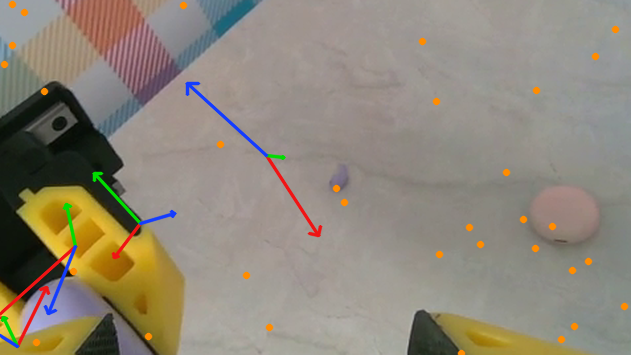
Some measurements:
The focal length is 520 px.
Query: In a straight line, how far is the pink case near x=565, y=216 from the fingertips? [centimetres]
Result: About 40.5 centimetres
